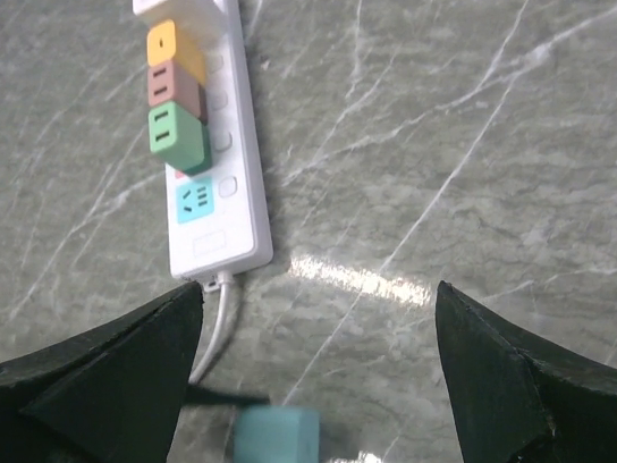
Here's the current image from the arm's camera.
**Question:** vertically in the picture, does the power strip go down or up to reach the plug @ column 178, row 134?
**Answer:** Up

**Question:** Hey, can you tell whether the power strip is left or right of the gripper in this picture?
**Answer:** Left

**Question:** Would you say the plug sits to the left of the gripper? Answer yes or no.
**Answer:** Yes

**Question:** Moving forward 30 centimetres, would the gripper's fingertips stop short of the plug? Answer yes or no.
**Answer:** No

